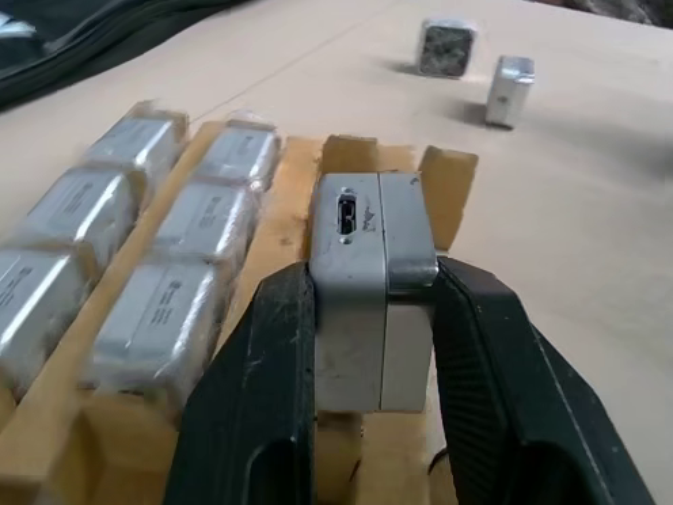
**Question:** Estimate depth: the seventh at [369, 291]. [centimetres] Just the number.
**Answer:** 9.1

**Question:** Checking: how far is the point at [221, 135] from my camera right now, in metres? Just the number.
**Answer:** 0.219

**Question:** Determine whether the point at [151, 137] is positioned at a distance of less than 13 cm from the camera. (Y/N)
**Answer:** N.

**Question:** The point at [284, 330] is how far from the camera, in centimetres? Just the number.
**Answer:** 7.3

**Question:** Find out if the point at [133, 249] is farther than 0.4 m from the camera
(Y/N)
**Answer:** N.

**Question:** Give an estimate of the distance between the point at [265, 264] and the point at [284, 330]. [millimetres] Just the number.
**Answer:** 105

